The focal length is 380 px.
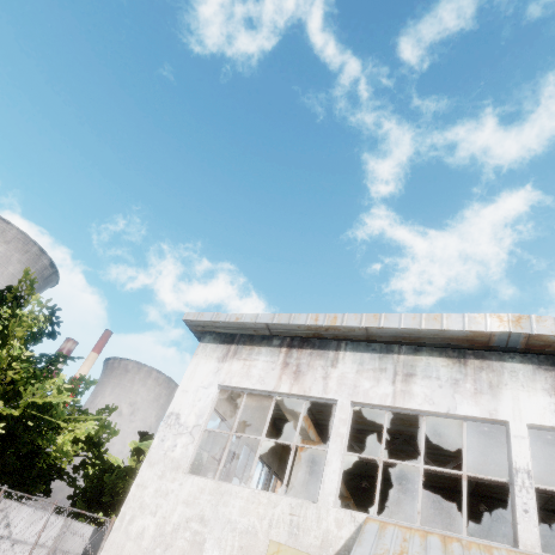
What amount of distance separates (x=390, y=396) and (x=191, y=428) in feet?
18.4

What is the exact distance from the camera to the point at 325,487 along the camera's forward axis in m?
8.52

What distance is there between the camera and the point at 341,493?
61.2 feet

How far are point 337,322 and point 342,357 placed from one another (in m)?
1.02

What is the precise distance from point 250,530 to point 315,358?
4.72 meters

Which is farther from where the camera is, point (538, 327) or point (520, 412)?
point (538, 327)

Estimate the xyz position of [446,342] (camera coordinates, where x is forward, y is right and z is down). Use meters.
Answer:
(10.23, 4.70, 1.87)

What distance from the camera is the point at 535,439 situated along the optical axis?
12.9 m

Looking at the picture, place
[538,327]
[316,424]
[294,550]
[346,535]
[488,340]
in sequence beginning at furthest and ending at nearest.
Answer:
[316,424] > [488,340] > [538,327] > [346,535] > [294,550]

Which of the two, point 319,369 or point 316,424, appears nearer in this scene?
point 319,369

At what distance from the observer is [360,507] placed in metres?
27.9

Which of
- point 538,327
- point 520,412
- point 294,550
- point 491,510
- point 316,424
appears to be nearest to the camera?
point 294,550

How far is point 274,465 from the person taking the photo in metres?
18.0

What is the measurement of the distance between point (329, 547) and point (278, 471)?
11.6 metres

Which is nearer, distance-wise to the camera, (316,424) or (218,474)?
(218,474)

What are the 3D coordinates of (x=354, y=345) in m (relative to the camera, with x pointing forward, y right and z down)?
(11.03, 2.30, 2.07)

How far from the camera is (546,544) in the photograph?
2226 centimetres

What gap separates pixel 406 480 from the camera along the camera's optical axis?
66.0ft

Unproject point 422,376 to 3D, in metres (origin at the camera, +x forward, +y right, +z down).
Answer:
(9.75, 3.87, 2.68)

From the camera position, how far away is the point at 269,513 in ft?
27.8

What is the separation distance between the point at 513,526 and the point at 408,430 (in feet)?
26.6

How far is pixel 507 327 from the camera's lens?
9.36m

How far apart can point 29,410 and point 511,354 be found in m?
15.6
